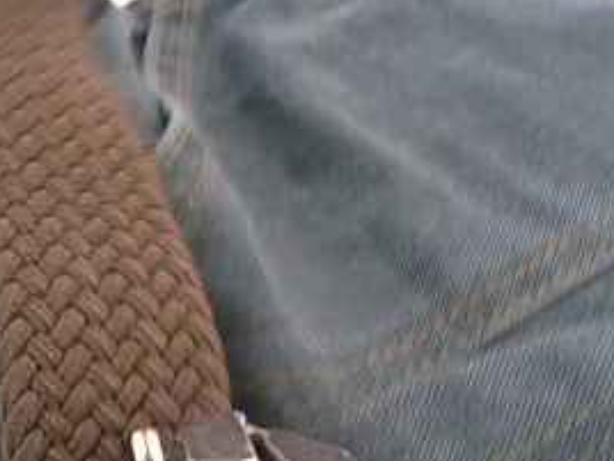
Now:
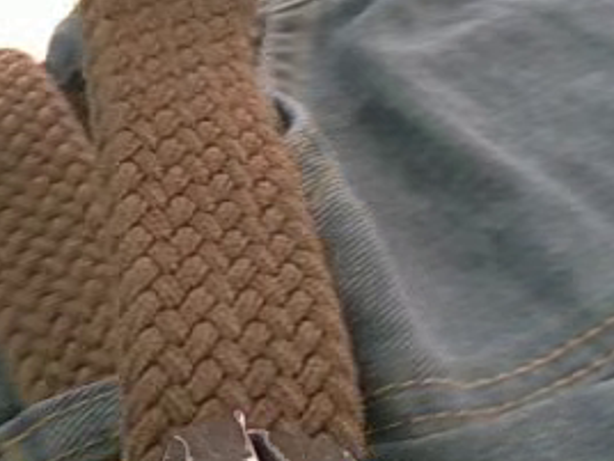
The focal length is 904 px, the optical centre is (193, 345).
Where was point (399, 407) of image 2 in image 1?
[271, 400]
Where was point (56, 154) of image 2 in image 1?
out of view
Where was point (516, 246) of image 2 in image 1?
[388, 232]
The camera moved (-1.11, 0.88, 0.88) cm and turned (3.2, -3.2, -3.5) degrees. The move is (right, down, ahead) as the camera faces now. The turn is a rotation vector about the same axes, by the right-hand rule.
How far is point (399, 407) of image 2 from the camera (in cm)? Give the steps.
Match in image 1: (271, 400)
Lens distortion: small
With the camera's turn undone = (271, 400) rotated by (-3.2, 3.2, 3.5) degrees = (318, 458)
Disparity in x = 318 − 399 = -81 px
Pixels from centre = 318 − 193 = 125 px
Depth = (focal length × move right − pixels from centre × move ahead) / disparity = (904 × (-1.11) − 125 × 0.88) / (-81) = (-1003.44 − 110) / (-81) = -1113.44 / (-81) = 13.7 cm
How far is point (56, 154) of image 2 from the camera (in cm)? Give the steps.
Match in image 1: out of view, so can't triangulate
Depth by eye ≈ 14.4 cm
